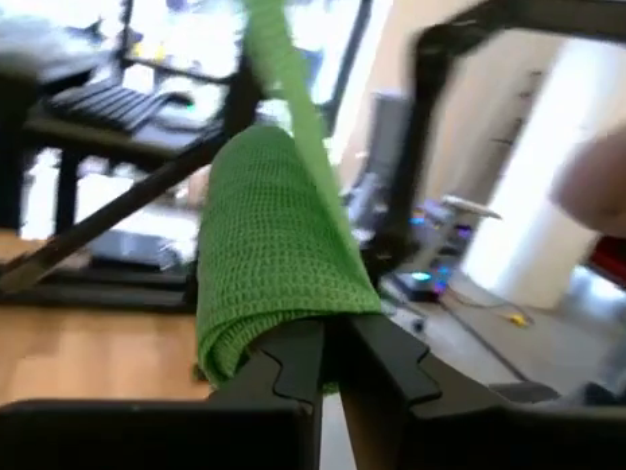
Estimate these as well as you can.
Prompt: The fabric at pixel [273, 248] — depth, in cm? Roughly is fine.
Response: 11

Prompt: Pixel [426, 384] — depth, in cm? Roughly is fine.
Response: 6

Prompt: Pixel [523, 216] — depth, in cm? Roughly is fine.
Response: 316

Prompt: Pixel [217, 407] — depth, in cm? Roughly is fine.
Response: 3

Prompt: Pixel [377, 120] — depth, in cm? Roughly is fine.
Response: 207

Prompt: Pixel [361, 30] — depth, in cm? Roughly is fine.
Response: 325

